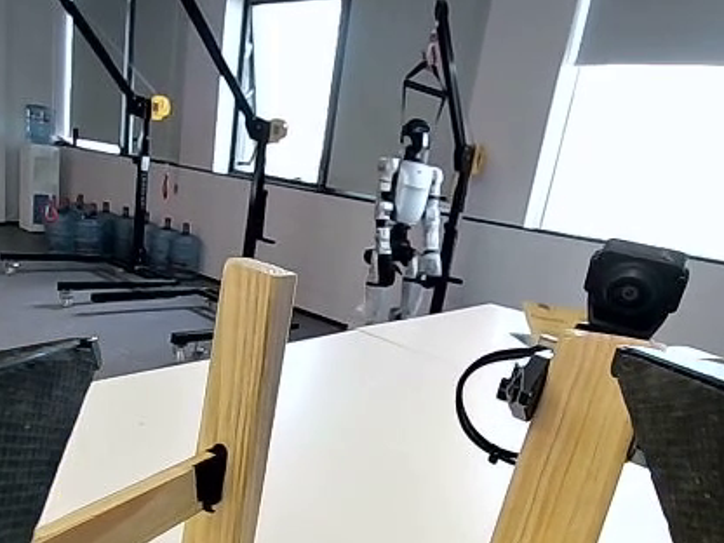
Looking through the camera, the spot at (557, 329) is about 107 centimeters away.
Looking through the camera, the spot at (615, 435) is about 18 centimeters away.
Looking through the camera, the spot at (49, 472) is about 8 centimeters away.
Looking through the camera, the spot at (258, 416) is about 21 centimeters away.
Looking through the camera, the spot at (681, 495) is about 8 centimeters away.
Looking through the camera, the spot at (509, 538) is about 19 centimeters away.
